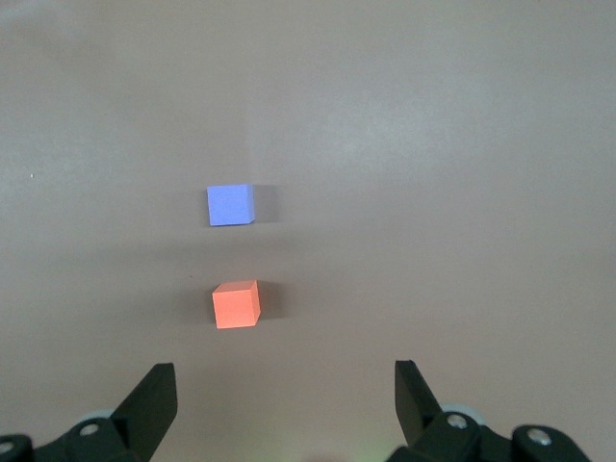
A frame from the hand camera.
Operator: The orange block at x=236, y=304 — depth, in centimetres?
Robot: The camera is 59.7 centimetres from the orange block at x=236, y=304.
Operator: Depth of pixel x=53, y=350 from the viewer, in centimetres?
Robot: 68.0 centimetres, roughly.
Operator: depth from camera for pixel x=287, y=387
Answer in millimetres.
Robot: The depth is 682 millimetres.
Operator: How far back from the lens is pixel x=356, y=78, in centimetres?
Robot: That's 59.8 centimetres.
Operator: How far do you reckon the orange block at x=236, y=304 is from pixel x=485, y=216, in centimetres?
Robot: Best guess: 43.9 centimetres.
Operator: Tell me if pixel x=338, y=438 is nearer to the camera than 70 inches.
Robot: Yep
